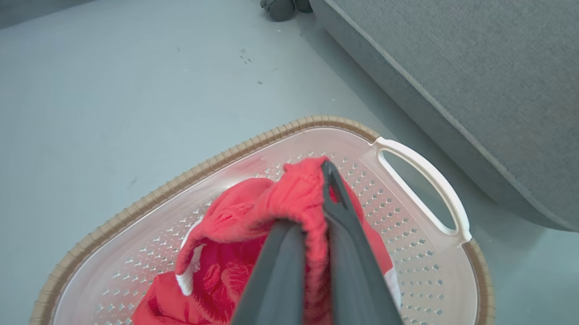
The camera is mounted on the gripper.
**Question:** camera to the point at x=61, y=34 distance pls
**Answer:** 46 centimetres.

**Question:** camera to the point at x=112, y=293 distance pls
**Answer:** 21 centimetres.

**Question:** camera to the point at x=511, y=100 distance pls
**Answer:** 24 centimetres.

